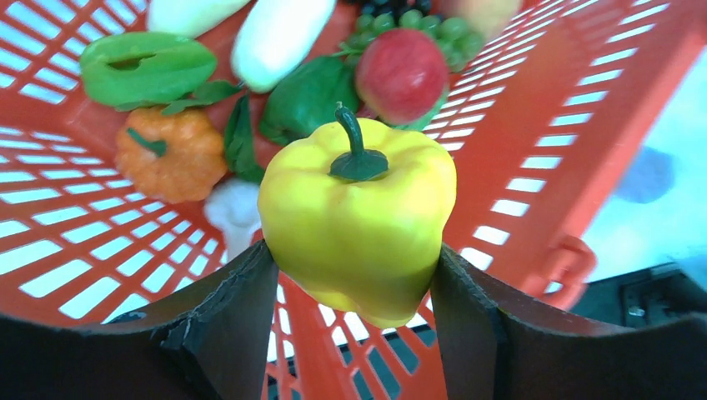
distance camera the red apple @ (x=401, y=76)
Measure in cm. 28 centimeters
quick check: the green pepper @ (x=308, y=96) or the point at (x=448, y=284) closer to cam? The point at (x=448, y=284)
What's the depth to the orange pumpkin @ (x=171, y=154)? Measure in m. 0.27 meters
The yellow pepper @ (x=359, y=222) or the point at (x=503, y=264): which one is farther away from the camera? The point at (x=503, y=264)
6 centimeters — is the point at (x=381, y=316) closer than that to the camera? No
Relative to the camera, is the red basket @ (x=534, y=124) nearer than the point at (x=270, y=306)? No
